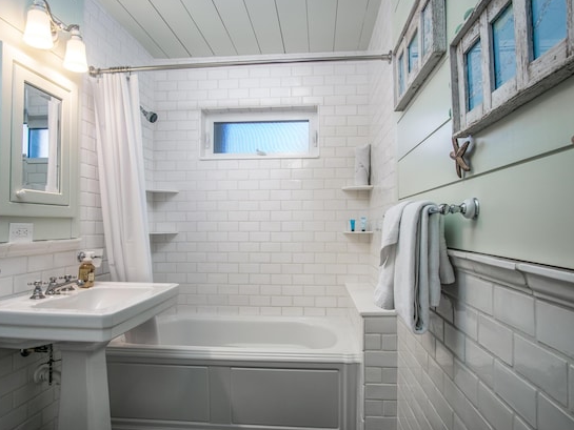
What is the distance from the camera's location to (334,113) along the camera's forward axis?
261 centimetres

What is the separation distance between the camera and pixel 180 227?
2.70 metres

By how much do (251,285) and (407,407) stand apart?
1.50 meters

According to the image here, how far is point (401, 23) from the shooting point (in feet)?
5.14

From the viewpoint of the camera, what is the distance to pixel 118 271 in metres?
2.00

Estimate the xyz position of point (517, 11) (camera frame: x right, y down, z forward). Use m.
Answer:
(0.46, -0.40, 0.59)

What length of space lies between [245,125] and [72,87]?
4.37 feet

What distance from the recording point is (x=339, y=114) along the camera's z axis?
8.54ft

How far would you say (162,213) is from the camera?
2722 mm

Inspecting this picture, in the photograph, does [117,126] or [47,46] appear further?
[117,126]

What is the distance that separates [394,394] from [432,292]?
108cm

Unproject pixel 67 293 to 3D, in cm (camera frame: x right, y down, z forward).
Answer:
(-117, 42, 163)

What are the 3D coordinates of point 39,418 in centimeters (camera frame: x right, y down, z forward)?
(-131, 109, 163)

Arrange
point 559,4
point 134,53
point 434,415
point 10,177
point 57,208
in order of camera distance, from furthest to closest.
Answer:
point 134,53 → point 57,208 → point 10,177 → point 434,415 → point 559,4

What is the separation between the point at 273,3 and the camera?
203cm

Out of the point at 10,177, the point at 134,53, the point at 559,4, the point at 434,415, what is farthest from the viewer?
the point at 134,53

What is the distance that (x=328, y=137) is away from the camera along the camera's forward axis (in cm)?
261

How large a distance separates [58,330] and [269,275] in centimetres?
159

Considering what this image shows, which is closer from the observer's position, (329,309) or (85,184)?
(85,184)

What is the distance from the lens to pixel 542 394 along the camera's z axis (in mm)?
593

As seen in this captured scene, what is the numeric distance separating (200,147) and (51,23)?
127 cm

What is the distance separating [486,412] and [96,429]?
154 centimetres

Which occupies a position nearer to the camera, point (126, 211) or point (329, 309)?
point (126, 211)
